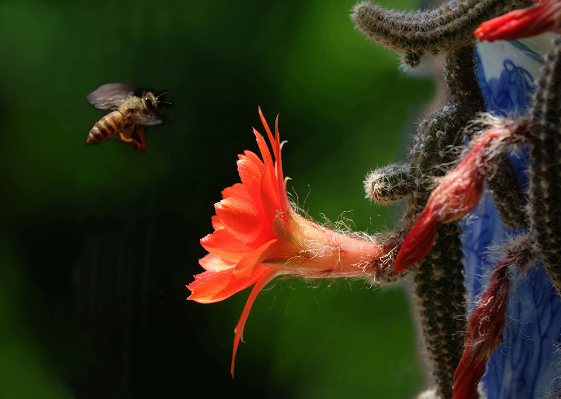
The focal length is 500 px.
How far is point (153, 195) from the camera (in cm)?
9.3
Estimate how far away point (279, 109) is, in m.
0.097
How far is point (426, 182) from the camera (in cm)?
6.5
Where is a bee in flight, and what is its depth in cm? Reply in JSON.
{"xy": [123, 114], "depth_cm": 8.1}
